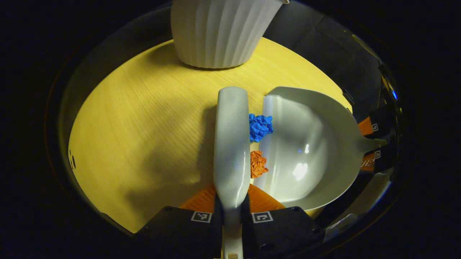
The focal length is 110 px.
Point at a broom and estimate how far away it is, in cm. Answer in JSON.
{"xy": [232, 143], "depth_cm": 11.2}
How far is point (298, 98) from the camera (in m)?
0.183
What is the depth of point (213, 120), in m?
0.174
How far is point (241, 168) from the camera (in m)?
0.104
